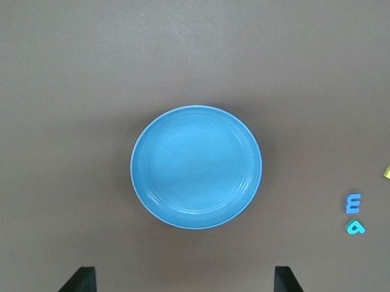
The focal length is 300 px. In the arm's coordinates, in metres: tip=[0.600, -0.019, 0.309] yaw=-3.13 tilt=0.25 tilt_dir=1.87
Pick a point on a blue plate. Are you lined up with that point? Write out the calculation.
Blue plate: pixel (196, 167)
Going straight down, the gripper lands at: (183, 135)
Gap right in the image ≈ 0.018 m
Gap up in the image ≈ -0.051 m
Image right, in the arm's axes = (cos(yaw), sin(yaw)) = (cos(-3.13), sin(-3.13)) = (-1.000, -0.012)
Image up, in the arm's axes = (-sin(yaw), cos(yaw)) = (0.012, -1.000)
Move = gap right * image right + gap up * image up = 0.018 * (-1.000, -0.012) + (-0.051) * (0.012, -1.000) = (-0.019, 0.051) m
Goal = tip + move = (0.600, -0.019) + (-0.019, 0.051) = (0.581, 0.032) m
Length of the move = sqrt((-0.019)^2 + 0.051^2) = 0.054 m
Lined up (within 0.02 m)? 0.054 >= 0.02, so no
